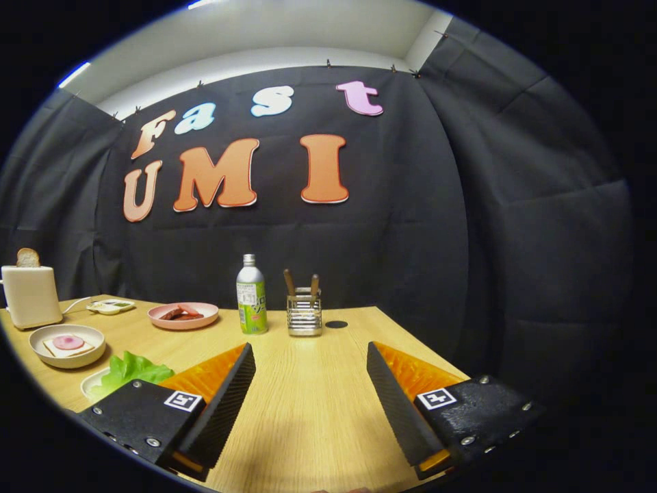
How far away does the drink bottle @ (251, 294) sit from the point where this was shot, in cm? 44 centimeters
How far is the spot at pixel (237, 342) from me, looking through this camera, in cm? 36 centimeters
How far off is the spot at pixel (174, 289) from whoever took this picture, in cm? 74 centimeters
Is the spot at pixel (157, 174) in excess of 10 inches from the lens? Yes
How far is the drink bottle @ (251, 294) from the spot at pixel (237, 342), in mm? 119 millimeters
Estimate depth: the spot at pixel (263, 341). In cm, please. 38 centimeters
